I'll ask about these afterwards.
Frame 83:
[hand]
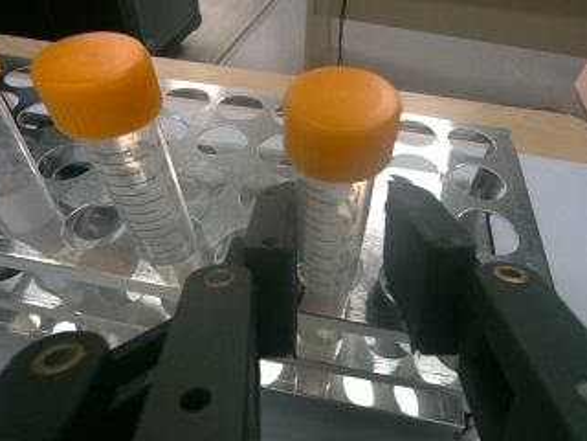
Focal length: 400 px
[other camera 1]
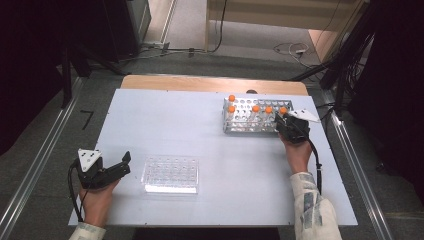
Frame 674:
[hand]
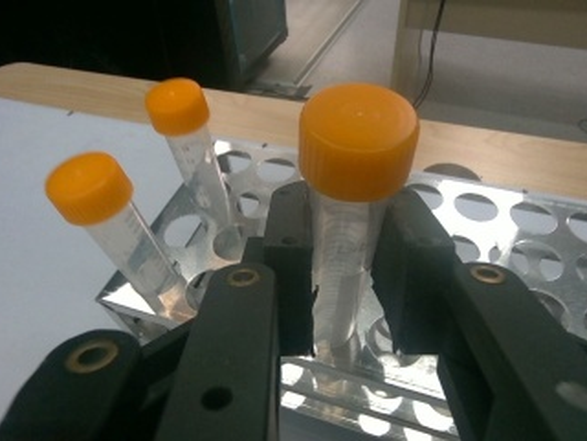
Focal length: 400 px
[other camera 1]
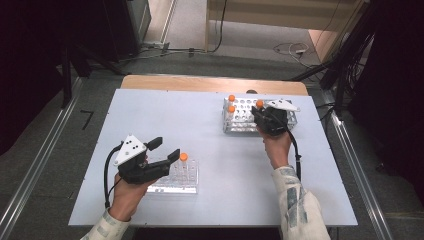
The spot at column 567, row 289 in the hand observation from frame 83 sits 194mm from the camera.
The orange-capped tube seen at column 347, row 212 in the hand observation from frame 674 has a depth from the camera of 74mm.
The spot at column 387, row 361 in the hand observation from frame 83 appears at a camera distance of 104mm.
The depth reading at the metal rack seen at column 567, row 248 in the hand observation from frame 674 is 150mm.
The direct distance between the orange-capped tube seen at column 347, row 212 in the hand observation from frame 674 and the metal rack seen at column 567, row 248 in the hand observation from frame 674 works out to 123mm.
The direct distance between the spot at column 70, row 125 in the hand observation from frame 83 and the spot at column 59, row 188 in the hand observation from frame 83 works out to 64mm.
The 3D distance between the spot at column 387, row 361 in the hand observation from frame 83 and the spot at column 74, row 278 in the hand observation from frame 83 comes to 89mm.
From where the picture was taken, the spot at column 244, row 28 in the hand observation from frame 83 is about 2062mm away.
